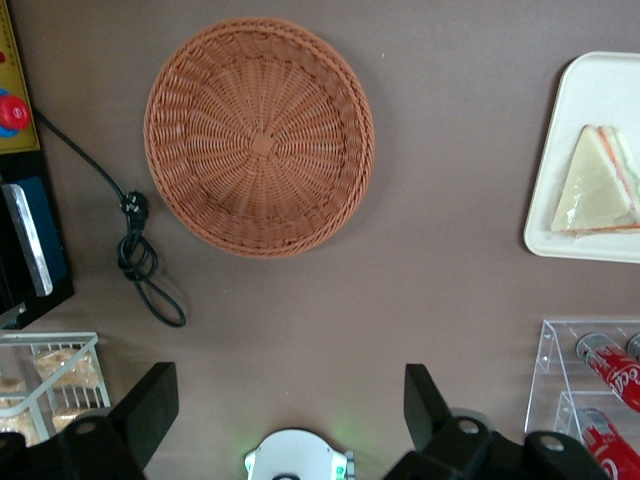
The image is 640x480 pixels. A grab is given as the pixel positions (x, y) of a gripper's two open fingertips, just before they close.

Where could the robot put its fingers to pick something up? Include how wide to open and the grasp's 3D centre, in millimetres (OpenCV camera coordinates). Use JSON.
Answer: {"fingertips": [[113, 247], [167, 260]], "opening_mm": 86, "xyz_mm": [-281, 14, 597]}

